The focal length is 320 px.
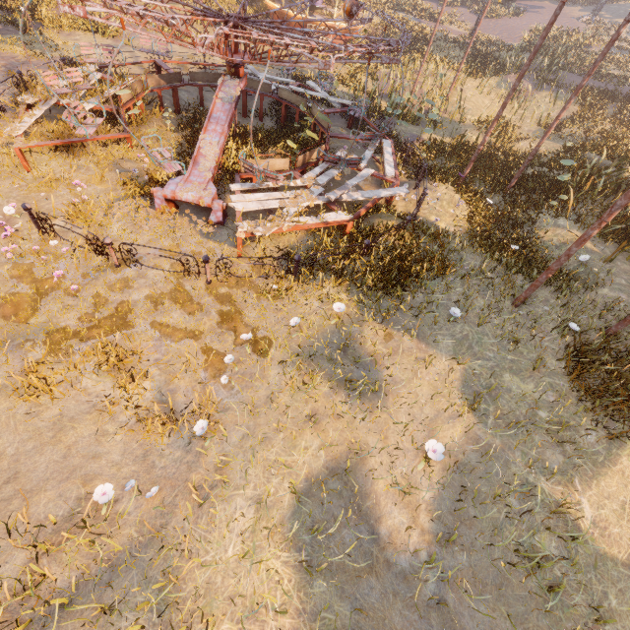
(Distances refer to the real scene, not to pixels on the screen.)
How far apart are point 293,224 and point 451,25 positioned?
133 feet

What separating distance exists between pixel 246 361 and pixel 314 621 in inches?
154

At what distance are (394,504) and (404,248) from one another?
606cm

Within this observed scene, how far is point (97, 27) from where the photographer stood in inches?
617

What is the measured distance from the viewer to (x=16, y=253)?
6.52 m

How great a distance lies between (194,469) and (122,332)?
2978mm

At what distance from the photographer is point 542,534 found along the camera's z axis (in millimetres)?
4867

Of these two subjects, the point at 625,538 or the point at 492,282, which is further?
the point at 492,282

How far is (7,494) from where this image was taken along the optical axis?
434 centimetres

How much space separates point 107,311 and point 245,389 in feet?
10.6

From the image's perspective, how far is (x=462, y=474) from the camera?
5.34 m

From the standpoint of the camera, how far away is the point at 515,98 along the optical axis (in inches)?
828

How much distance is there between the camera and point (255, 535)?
4273 millimetres

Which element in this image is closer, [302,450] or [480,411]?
[302,450]

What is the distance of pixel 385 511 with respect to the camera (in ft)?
16.2

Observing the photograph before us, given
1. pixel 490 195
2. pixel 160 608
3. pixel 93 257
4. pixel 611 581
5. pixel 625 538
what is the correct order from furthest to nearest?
pixel 490 195, pixel 93 257, pixel 625 538, pixel 611 581, pixel 160 608

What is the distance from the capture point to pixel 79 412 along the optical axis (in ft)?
16.8

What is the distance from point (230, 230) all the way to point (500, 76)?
26.7 metres

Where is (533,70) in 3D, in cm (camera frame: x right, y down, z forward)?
(1613, -1809, 2330)

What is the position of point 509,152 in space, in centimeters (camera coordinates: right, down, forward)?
(1065, -892, 1725)

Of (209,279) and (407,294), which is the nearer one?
(209,279)

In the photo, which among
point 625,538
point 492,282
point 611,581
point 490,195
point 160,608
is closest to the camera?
point 160,608

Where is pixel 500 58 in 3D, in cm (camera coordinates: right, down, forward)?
(1425, -1969, 2419)
